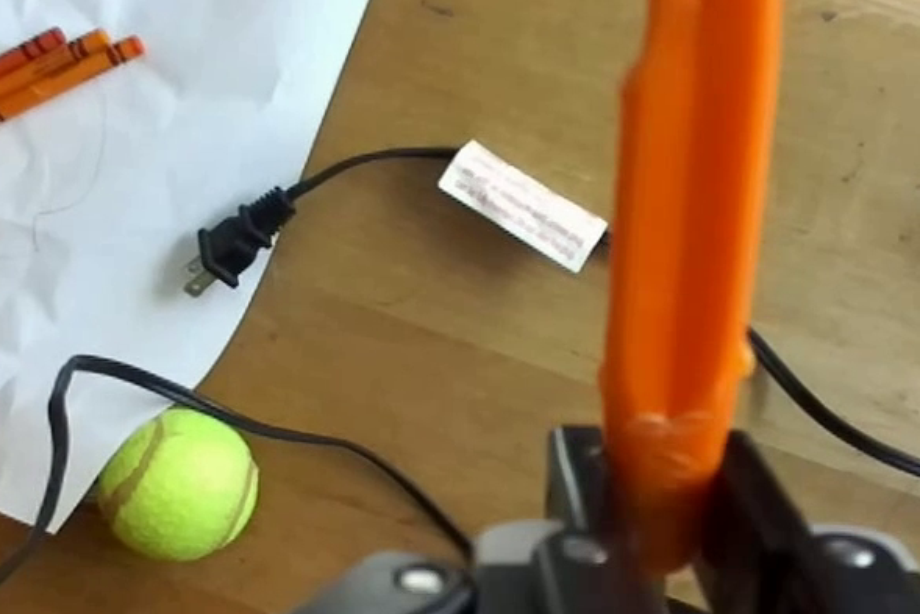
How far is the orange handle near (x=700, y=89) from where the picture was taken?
approximately 13.1 centimetres
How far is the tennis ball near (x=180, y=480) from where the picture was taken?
approximately 44.8 centimetres
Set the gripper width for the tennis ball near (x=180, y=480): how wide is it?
approximately 6.2 centimetres
